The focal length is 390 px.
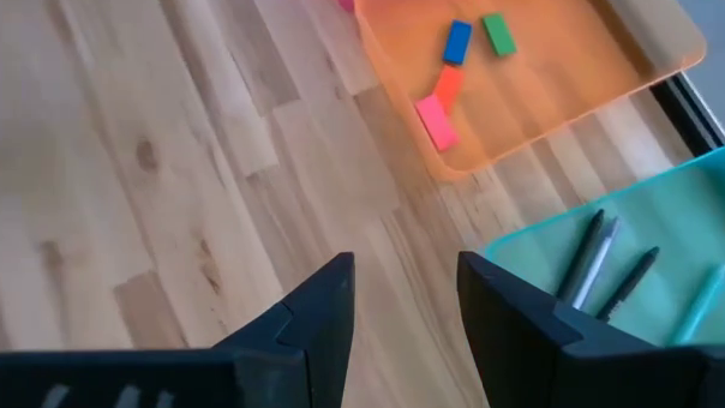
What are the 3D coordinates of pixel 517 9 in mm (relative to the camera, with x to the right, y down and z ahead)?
(163, -204, 398)

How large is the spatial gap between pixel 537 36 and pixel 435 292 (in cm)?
28.0

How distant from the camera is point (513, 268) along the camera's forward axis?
1.144 ft

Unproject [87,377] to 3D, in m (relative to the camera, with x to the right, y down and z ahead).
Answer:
(-0.025, 0.016, 0.036)

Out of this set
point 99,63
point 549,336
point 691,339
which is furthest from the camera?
point 99,63

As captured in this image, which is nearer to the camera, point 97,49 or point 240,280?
point 240,280

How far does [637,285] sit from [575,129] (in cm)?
15.6

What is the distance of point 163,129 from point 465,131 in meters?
0.286

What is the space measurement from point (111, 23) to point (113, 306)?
27.6 centimetres

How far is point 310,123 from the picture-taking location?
0.373 metres

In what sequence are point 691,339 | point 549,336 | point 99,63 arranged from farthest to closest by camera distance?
point 99,63, point 691,339, point 549,336

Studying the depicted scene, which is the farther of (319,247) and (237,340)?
(319,247)

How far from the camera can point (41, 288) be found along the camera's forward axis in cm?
34.0

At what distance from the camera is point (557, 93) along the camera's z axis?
380mm

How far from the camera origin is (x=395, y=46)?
389 millimetres

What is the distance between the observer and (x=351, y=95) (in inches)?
14.91

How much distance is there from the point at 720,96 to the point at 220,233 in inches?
68.87

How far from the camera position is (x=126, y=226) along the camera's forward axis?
351mm

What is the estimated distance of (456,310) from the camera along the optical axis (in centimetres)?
34.2

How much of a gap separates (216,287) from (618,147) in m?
0.400

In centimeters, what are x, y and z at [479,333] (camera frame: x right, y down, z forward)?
(2.7, 3.0, 8.9)

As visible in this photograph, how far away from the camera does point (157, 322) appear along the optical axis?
33.6 cm
